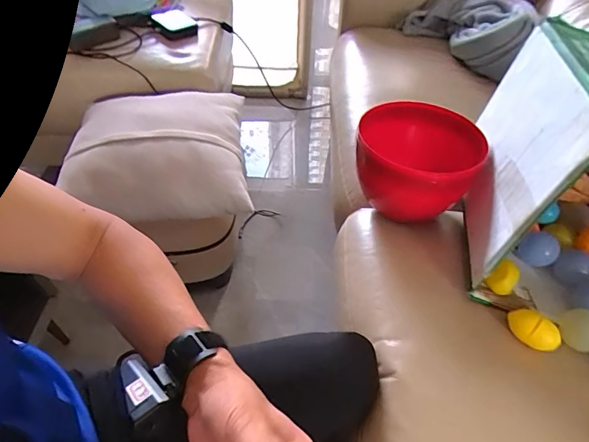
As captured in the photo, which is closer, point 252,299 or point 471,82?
point 471,82

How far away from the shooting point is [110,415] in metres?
0.467

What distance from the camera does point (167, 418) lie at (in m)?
0.485

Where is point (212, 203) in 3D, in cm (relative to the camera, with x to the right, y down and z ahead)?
(-16.9, -3.6, 84.2)

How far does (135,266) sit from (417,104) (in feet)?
1.810

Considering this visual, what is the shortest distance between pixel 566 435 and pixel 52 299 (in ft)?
3.225

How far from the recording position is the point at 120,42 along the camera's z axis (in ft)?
3.512

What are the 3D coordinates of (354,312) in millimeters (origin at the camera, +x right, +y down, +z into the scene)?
(91, 139, 621)

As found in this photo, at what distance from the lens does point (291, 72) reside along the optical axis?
1648mm

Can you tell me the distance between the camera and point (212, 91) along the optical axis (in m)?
1.005

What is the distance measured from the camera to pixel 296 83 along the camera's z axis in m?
1.676

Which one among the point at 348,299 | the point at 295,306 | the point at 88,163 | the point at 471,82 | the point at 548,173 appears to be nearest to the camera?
the point at 548,173

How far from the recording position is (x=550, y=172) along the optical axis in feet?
1.544

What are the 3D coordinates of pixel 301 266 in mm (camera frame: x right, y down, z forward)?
(22, 136, 1212)

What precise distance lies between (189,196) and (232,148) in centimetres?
15.0

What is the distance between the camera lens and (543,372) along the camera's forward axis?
0.523 metres

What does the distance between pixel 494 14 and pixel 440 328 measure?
918 mm

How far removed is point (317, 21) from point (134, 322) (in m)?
2.211

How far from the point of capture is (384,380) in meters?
0.518

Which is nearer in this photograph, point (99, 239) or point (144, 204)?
point (99, 239)

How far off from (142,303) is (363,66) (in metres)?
0.884

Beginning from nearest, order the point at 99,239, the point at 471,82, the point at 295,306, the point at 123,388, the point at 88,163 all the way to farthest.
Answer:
the point at 123,388 < the point at 99,239 < the point at 88,163 < the point at 471,82 < the point at 295,306

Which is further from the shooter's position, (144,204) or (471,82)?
(471,82)
